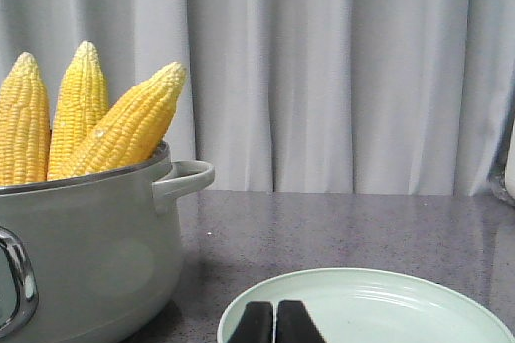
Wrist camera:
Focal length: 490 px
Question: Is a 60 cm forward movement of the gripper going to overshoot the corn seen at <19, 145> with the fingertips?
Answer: yes

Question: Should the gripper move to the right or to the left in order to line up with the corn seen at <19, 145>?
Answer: left

